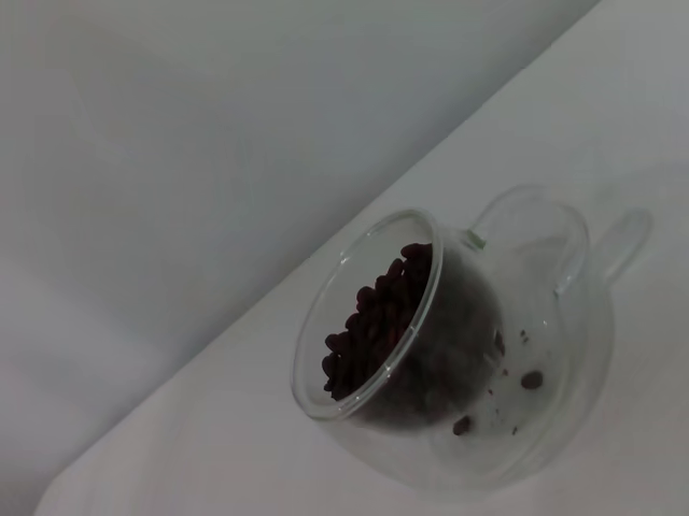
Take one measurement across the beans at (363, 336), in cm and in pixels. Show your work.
Actual span ≈ 6.7 cm
Edges: (327, 390), (428, 243)
Span in the image = √((428 - 327)² + (390 - 243)²) = 178 px
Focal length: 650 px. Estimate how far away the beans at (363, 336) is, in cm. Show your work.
Depth = focal length · actual span / span in the image = 650 · 6.7 / 178 = 24.5 cm
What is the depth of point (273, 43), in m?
0.414
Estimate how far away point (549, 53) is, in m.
0.374
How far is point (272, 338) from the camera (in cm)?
47.9
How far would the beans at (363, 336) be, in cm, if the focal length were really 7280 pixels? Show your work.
Depth = focal length · actual span / span in the image = 7280 · 6.7 / 178 = 274.0 cm
